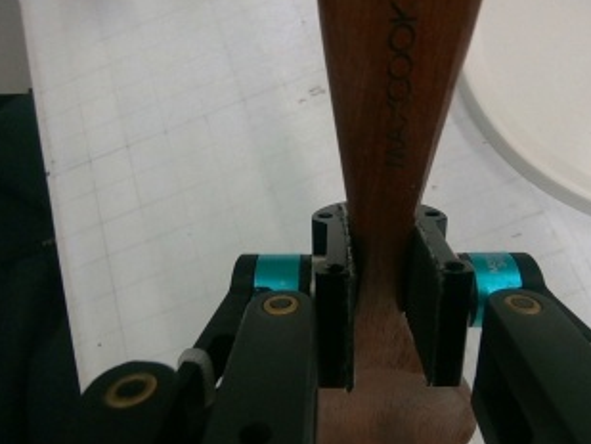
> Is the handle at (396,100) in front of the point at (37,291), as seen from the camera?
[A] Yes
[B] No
A
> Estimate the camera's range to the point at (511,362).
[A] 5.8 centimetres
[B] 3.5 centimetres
A
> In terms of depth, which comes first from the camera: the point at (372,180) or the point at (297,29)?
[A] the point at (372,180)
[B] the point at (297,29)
A
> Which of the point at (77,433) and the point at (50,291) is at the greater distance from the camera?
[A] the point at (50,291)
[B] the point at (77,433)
A
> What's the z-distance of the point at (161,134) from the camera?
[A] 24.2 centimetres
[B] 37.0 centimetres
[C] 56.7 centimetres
A
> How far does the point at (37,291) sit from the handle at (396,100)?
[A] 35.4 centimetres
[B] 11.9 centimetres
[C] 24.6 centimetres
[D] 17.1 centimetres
A
